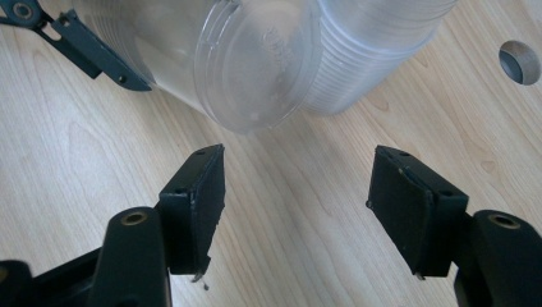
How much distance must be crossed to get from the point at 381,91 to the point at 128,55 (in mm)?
201

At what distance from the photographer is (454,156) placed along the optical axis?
24.2cm

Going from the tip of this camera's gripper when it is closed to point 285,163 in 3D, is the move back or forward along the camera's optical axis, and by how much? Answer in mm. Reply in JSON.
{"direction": "forward", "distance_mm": 99}

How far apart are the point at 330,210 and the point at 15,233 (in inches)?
8.09

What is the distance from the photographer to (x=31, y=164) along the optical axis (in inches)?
7.05

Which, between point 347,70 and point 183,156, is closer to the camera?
point 347,70

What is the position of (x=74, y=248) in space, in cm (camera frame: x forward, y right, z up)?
(17.4, -12.3, -6.0)

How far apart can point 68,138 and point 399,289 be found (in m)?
0.260

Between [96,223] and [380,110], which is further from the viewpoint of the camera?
[380,110]

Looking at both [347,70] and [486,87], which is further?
[486,87]

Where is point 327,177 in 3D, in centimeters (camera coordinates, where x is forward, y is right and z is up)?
(21.6, 4.4, -1.9)

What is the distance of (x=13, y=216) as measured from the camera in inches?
6.73

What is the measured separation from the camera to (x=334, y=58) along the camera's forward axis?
15.5cm

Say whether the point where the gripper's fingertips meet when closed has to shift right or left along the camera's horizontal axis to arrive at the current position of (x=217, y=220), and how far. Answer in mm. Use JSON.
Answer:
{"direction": "left", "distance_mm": 26}

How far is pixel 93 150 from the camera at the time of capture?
7.41 inches

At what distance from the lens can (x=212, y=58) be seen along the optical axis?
83 millimetres

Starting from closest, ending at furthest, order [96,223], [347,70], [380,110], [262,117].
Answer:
[262,117]
[347,70]
[96,223]
[380,110]

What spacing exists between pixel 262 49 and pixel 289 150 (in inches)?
5.14

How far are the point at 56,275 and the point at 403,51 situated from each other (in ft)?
0.525

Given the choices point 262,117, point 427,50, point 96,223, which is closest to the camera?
point 262,117

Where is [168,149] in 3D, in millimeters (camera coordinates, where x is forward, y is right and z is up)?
(198, -73, 3)

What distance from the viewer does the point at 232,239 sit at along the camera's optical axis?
19.2cm

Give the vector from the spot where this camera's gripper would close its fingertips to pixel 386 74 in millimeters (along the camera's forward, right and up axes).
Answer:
(57, 62, 54)

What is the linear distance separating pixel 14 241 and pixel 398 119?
0.287 m

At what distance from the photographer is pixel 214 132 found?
206mm

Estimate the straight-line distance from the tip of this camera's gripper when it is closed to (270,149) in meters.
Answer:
0.100

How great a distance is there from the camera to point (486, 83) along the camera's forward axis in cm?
26.7
